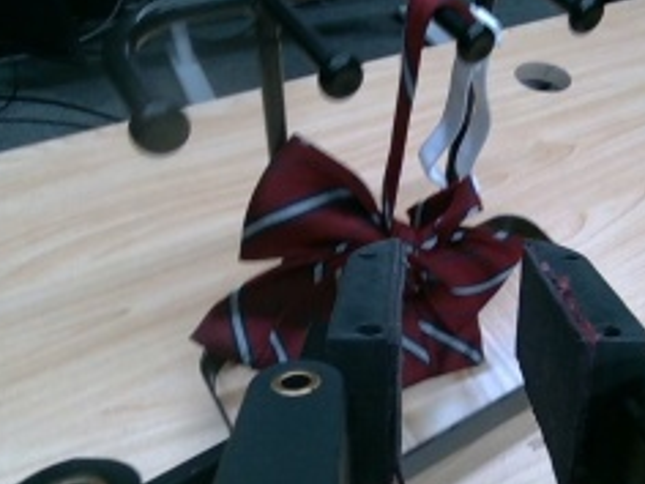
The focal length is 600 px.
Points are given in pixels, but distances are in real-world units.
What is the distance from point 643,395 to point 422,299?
8.57 inches

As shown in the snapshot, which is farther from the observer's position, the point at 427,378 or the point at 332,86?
the point at 427,378

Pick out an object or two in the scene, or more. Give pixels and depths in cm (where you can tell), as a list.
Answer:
- white strap (455, 121): 22.7 cm
- bow tie (304, 222)
- rack (277, 12): 17.5 cm

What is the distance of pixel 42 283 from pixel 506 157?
311 millimetres

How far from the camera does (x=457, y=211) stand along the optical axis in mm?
240

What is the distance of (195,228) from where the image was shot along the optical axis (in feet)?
1.26

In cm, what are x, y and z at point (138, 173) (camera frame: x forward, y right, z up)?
(42.3, -12.2, 4.6)

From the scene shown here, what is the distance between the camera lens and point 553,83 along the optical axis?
19.30 inches

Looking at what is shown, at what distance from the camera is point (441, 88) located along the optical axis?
1.597ft

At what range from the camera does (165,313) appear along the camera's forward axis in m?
0.34

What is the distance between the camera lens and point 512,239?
272 millimetres

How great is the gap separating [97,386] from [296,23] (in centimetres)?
22.0

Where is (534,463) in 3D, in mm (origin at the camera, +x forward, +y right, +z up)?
(266, 100, -105)

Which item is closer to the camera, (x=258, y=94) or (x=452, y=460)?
(x=452, y=460)

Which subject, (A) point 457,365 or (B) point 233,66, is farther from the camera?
(B) point 233,66

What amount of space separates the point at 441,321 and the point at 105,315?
184 millimetres

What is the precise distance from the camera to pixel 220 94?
5.276ft

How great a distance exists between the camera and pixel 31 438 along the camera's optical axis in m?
0.29
